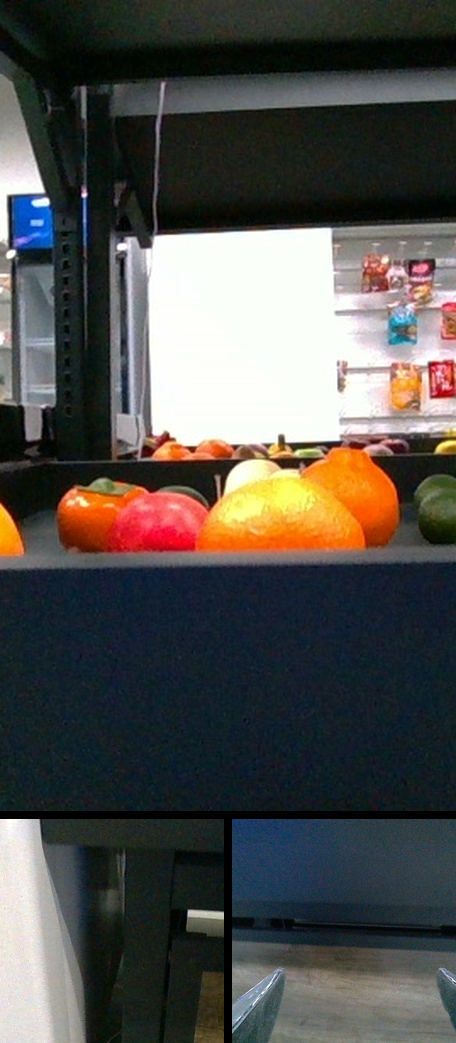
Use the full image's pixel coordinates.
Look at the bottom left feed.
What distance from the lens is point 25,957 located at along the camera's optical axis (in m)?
0.271

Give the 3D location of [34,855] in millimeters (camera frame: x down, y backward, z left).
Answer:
(-44, -248, 46)

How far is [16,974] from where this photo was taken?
278 mm

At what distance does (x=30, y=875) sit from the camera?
248mm

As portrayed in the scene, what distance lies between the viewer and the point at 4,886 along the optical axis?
24.7 cm

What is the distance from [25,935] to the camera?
10.37 inches

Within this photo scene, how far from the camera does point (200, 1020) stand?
0.338 m

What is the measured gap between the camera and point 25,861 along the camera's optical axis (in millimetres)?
243

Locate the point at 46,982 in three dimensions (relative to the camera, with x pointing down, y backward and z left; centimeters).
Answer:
(3.7, -29.0, 4.7)

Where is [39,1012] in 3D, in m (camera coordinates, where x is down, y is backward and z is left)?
(0.061, -0.296, 0.054)

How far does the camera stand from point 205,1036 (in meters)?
0.346

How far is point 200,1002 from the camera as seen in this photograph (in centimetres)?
32.9
